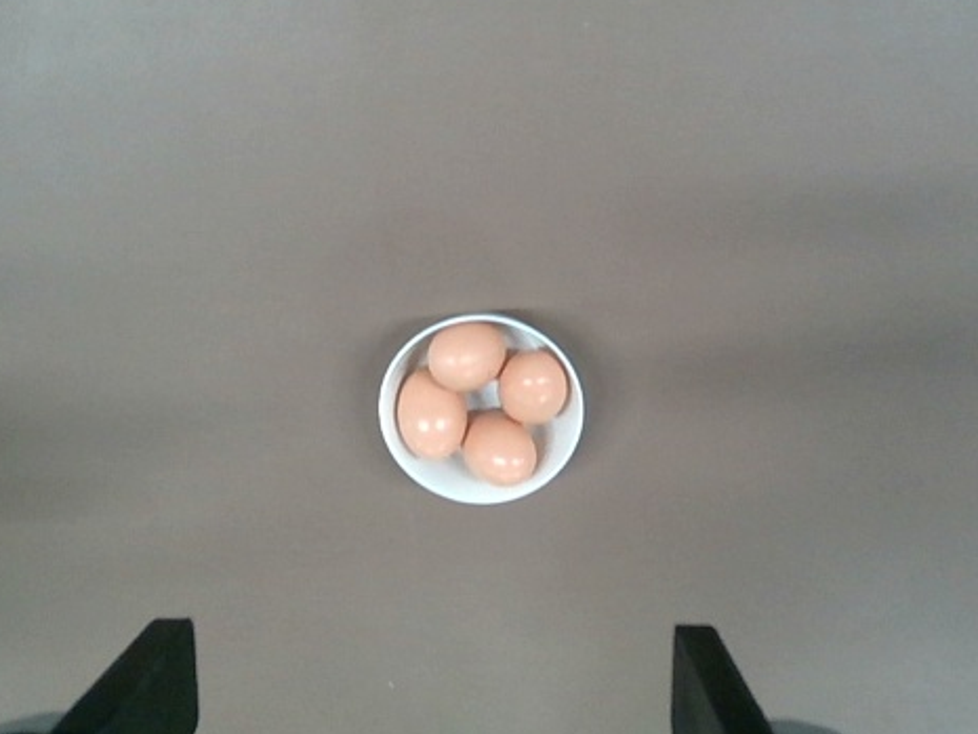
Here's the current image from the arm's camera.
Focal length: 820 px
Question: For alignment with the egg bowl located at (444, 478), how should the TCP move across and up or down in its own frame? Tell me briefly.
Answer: The gripper should go 1.7 centimeters left and 6.0 centimeters down.

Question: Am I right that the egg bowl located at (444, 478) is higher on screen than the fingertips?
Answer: Yes.

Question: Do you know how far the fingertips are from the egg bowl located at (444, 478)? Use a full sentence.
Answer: The separation between the fingertips and the egg bowl measures 33.5 centimeters.

